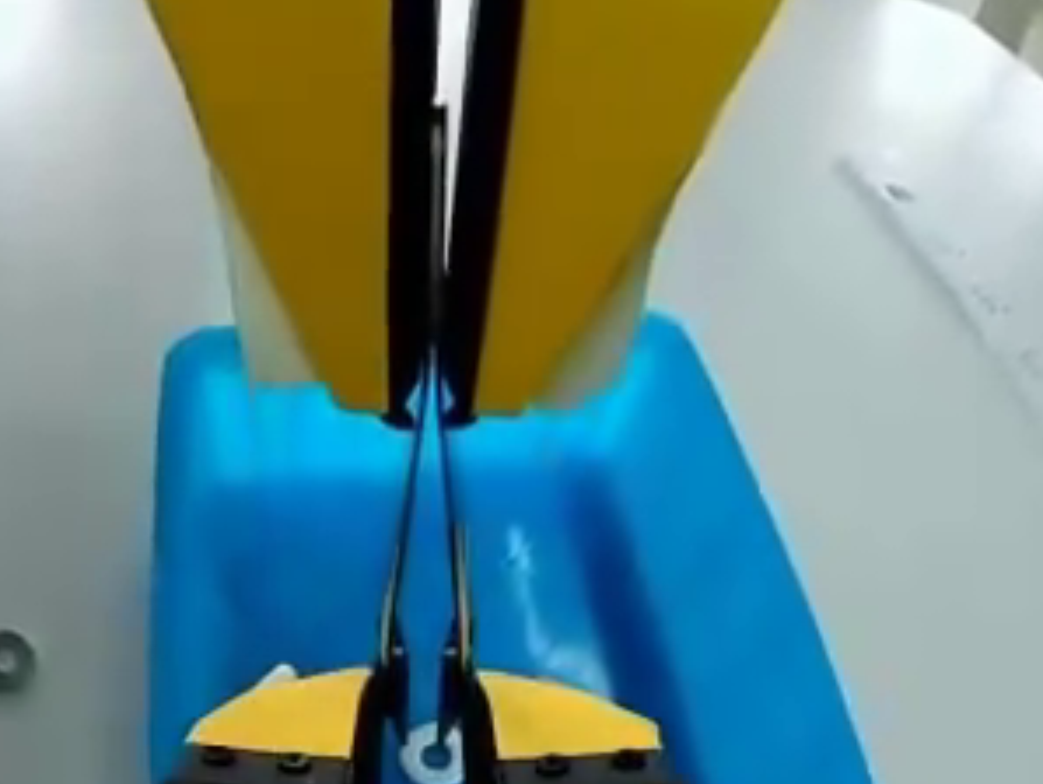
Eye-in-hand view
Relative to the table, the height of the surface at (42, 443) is 0.0 centimetres.
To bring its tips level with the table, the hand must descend 3.7 centimetres.
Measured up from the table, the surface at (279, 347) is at 13.1 centimetres.
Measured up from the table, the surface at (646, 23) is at 15.4 centimetres.
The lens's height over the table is 16.9 centimetres.
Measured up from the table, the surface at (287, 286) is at 13.5 centimetres.
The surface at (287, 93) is 14.7 centimetres above the table.
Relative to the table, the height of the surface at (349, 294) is 13.5 centimetres.
